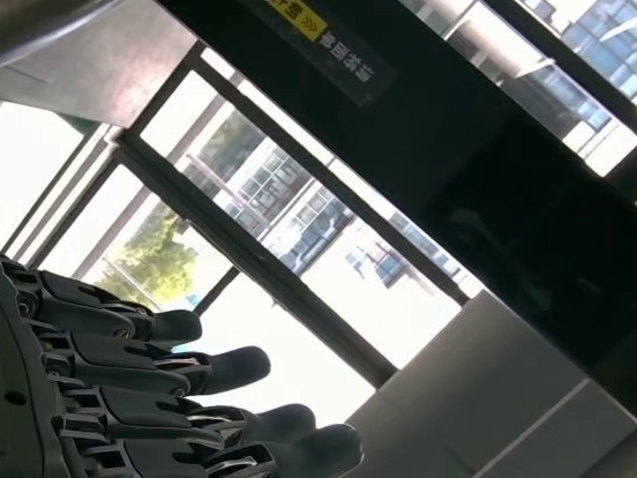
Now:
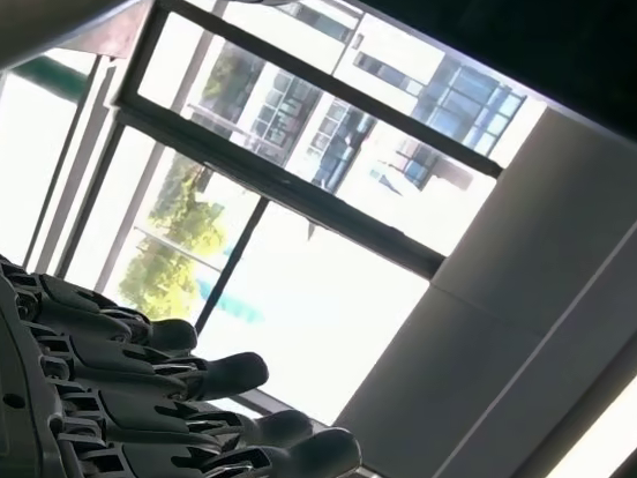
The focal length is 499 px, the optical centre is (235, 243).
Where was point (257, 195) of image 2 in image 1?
[230, 262]
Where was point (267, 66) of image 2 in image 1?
[266, 139]
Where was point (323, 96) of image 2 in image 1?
[313, 179]
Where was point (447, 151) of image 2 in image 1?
[415, 264]
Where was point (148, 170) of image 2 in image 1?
[133, 204]
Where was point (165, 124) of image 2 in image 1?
[157, 170]
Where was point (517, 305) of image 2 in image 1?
[454, 432]
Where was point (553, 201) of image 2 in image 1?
[507, 339]
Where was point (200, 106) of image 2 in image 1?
[197, 158]
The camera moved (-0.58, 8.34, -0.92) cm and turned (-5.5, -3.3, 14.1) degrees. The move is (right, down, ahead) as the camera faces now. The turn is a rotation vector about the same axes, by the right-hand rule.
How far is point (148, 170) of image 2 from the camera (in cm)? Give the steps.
Match in image 1: (133, 204)
Lens distortion: small
Corrected for the turn = (133, 204) rotated by (5.5, 3.3, -14.1) degrees = (149, 179)
Shift in y = 179 - 170 = 9 px, too small to triangulate
Depth ≈ 259.7 cm
